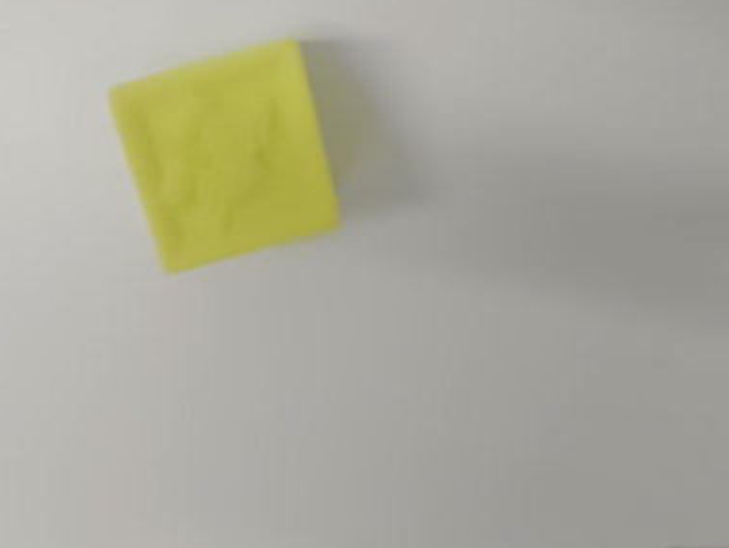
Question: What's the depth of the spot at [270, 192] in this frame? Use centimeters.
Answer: 27.4 cm

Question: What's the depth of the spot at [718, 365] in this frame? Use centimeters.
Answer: 34.6 cm

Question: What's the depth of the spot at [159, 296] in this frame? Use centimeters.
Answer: 33.2 cm

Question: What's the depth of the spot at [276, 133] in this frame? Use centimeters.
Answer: 27.2 cm

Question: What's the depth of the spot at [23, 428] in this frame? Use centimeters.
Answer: 33.9 cm

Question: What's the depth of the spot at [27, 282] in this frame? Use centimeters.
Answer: 32.9 cm

